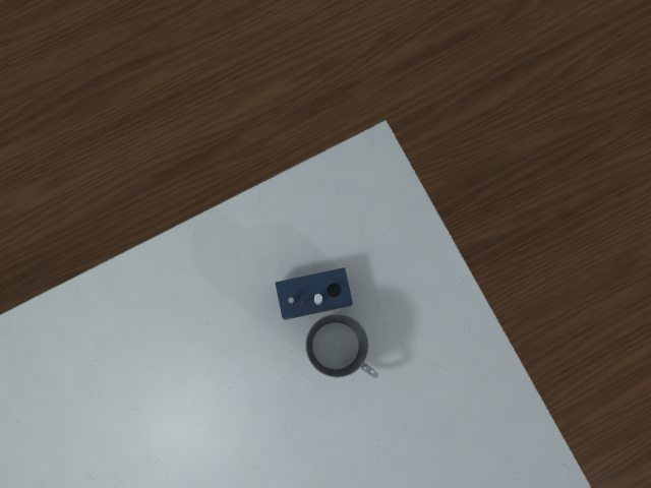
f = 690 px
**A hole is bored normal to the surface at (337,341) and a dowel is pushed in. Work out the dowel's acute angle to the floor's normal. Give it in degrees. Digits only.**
0

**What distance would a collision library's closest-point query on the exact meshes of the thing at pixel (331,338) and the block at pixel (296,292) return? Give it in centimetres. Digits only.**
1.3

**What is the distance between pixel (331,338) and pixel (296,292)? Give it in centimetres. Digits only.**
10.9

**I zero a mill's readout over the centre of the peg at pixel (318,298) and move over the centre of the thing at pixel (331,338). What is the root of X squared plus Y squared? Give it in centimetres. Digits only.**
7.5

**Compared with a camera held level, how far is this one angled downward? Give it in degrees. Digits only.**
81

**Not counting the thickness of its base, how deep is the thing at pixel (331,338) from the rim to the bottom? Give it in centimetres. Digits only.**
11.7

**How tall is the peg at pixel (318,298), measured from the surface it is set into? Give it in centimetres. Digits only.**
5.5

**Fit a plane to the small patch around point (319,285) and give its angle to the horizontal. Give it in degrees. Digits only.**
0

